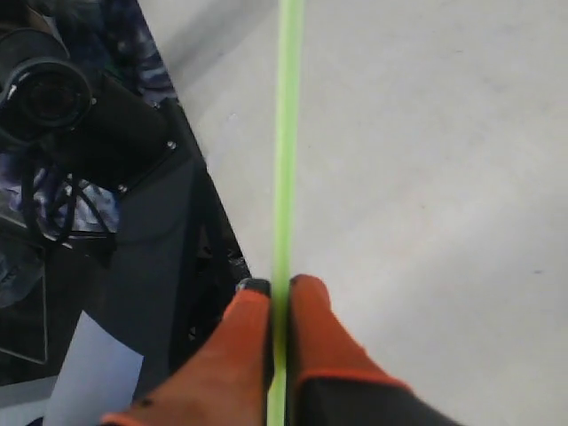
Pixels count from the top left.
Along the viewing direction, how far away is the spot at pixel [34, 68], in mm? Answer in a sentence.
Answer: The picture puts the spot at pixel [34, 68] at a depth of 328 mm.
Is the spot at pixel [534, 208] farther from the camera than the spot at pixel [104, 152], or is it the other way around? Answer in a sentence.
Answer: Of the spot at pixel [534, 208] and the spot at pixel [104, 152], the one farther from the camera is the spot at pixel [104, 152].
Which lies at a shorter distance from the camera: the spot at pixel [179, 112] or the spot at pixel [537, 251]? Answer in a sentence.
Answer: Weighing the spot at pixel [179, 112] against the spot at pixel [537, 251] for camera distance, the nearer is the spot at pixel [537, 251].
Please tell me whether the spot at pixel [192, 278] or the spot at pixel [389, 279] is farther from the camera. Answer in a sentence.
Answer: Of the spot at pixel [192, 278] and the spot at pixel [389, 279], the more remote from the camera is the spot at pixel [192, 278].
